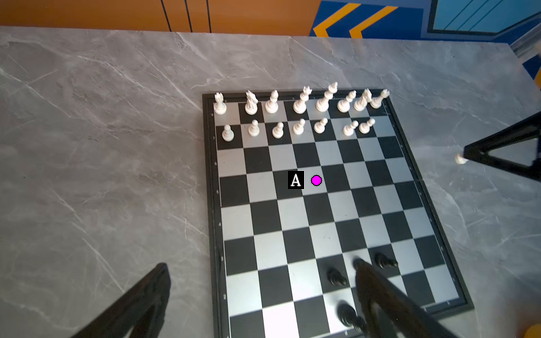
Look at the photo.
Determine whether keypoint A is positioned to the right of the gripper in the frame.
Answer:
Yes
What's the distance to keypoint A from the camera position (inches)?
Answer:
10.3 inches or so.
